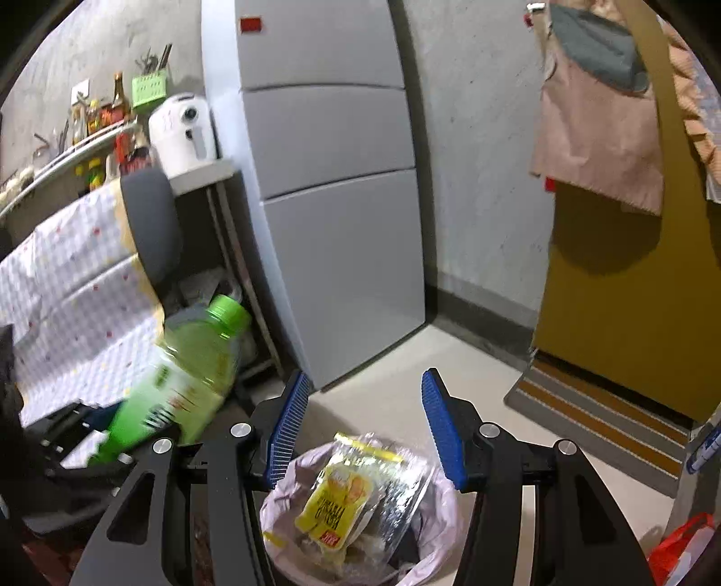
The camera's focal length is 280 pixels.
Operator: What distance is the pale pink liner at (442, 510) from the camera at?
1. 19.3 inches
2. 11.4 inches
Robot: 2
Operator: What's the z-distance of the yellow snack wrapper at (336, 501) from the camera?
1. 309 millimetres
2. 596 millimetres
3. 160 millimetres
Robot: 1
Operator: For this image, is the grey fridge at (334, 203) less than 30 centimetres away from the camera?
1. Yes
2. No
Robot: 2
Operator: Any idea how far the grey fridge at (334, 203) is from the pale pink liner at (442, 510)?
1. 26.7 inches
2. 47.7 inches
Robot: 1
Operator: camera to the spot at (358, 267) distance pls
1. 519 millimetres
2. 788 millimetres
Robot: 2
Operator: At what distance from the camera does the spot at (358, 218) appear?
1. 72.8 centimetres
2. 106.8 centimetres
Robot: 1
